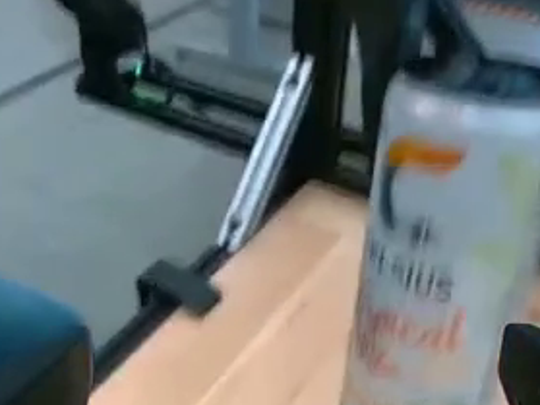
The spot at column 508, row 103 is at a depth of 0.17m.
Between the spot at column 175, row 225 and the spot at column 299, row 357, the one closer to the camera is the spot at column 299, row 357.
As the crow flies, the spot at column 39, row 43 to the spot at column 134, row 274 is 1.52m.
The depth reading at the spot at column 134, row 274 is 1.56m.
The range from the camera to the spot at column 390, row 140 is 0.20m.
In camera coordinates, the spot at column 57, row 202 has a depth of 1.79m.
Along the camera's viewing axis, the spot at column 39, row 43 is 2.65m out.
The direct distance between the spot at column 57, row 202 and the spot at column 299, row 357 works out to 1.54m.
